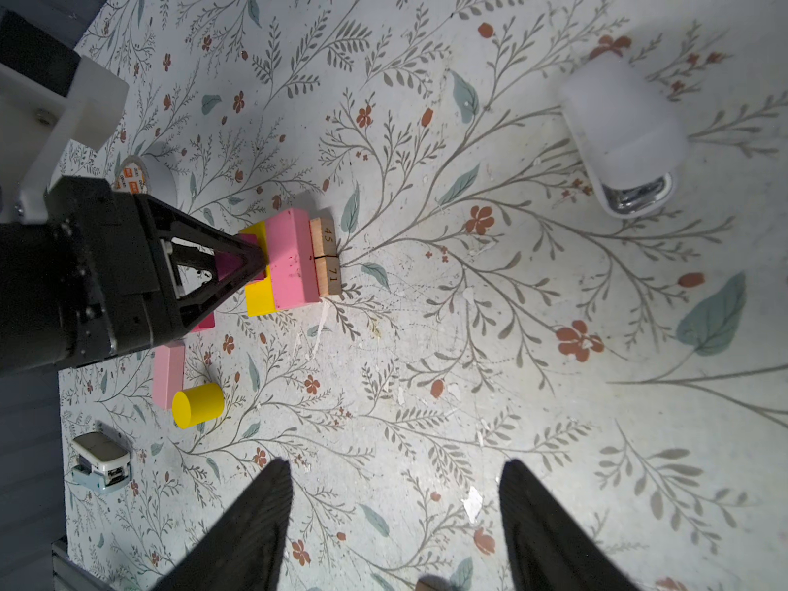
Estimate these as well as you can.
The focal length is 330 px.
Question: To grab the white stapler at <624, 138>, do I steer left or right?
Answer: right

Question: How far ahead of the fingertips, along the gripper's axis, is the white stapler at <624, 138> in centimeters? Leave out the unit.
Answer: 5.7

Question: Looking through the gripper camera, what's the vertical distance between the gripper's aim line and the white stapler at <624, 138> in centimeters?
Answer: 8.0 up

